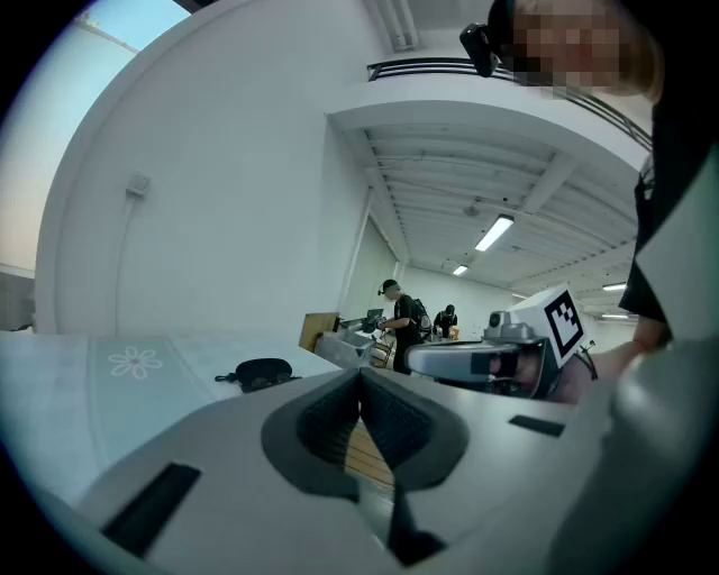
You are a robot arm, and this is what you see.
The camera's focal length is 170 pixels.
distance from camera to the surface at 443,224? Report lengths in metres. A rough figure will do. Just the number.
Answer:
2.69
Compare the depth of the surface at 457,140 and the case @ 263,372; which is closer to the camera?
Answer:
case @ 263,372
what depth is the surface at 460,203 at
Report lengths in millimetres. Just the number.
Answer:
2043
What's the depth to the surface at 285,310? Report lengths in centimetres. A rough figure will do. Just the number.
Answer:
123
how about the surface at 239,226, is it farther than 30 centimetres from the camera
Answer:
Yep
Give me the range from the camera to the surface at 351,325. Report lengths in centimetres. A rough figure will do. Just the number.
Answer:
301
